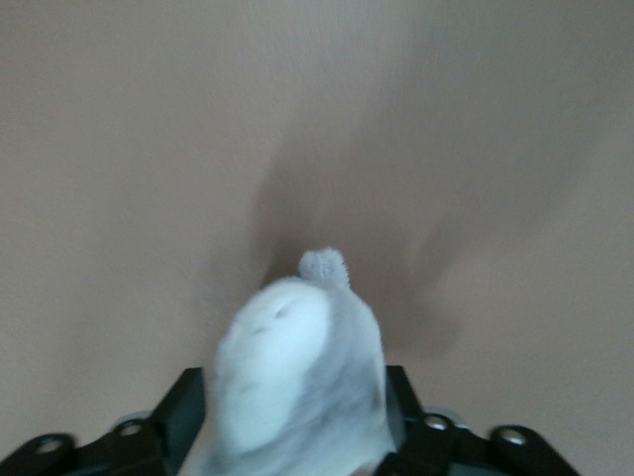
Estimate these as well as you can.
Query: How far would my fingertips travel in a straight line to get to the plush toy in m?
Result: 0.031 m away.
